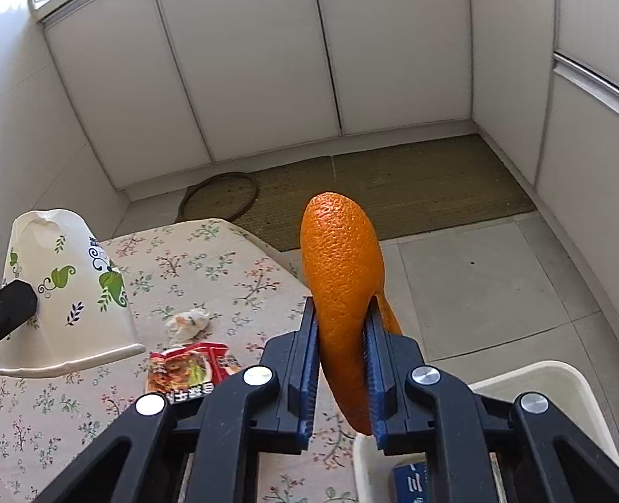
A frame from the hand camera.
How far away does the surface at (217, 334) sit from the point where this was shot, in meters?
0.38 m, roughly.
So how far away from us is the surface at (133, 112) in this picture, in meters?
The camera is 0.89 m from the surface at (133, 112).
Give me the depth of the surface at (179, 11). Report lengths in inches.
27 in or so.
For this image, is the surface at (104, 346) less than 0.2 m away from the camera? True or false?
true
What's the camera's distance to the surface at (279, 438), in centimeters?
The surface at (279, 438) sits about 7 cm away.
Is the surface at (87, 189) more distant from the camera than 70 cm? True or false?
true
